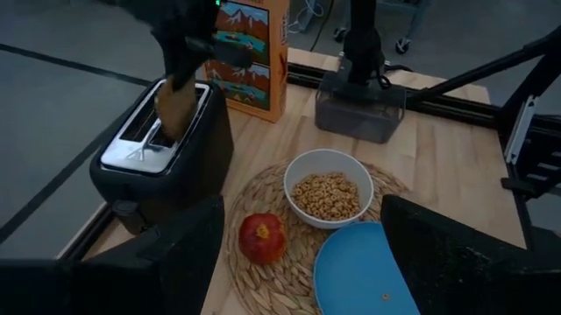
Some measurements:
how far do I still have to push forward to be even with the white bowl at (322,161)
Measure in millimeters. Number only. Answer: 417
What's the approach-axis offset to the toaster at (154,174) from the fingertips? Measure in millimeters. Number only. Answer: 238
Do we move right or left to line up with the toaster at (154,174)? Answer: left
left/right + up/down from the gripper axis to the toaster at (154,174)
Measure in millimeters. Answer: left 175 / down 86
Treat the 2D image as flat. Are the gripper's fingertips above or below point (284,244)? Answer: above
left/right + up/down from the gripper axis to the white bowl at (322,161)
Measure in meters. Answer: right 0.064 / down 0.133
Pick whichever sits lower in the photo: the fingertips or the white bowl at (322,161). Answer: the fingertips
